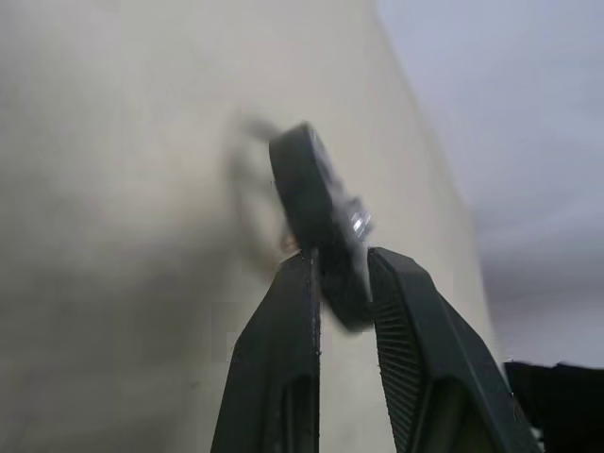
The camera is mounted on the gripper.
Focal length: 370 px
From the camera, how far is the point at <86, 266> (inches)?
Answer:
3.4 in
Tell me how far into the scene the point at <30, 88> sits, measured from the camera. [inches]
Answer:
3.5 in
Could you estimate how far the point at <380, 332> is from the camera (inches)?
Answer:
3.3 in
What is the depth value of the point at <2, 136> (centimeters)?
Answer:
8.1 cm
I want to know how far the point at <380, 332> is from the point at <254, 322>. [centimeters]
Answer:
3.0 cm
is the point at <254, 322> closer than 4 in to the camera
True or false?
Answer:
true
